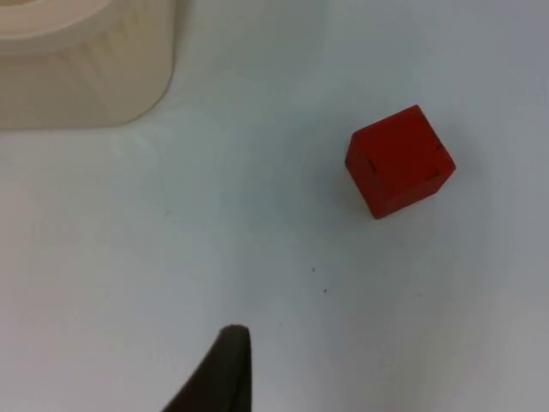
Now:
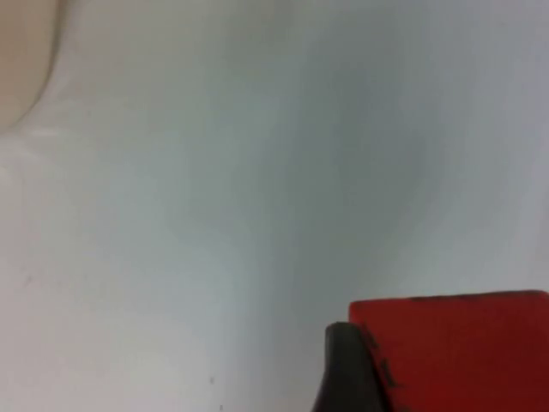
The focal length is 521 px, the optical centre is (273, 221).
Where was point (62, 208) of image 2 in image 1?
[188, 162]
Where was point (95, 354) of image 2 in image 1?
[223, 262]
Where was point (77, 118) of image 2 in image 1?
[192, 102]
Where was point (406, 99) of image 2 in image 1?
[416, 55]
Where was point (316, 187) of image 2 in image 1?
[365, 121]
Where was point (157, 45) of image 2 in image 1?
[239, 50]
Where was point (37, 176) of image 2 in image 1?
[169, 143]
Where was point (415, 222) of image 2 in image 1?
[445, 134]
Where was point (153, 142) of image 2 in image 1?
[244, 109]
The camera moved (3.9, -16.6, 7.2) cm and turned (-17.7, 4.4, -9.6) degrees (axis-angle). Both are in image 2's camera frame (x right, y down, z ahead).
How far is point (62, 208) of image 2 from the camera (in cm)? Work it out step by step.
Match in image 1: (188, 162)
Lens distortion: small
Corrected for the turn = (188, 162) rotated by (17.7, -4.4, 9.6) degrees = (163, -34)
Disparity in y = -34 - 208 = -242 px
Pixels from centre = -34 - 221 = -255 px
Depth = (focal length * move down - pixels from centre * move ahead) / disparity = (521 * (-16.6) - (-255) * 7.2) / (-242) = (-8648.6 - (-1836)) / (-242) = -6812.6 / (-242) = 28.2 cm
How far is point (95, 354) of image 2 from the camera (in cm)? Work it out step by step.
Match in image 1: (223, 262)
Lens distortion: small
Corrected for the turn = (223, 262) rotated by (17.7, -4.4, 9.6) degrees = (188, 86)
Disparity in y = 86 - 354 = -268 px
Pixels from centre = 86 - 221 = -135 px
Depth = (focal length * move down - pixels from centre * move ahead) / disparity = (521 * (-16.6) - (-135) * 7.2) / (-268) = (-8648.6 - (-972)) / (-268) = -7676.6 / (-268) = 28.6 cm
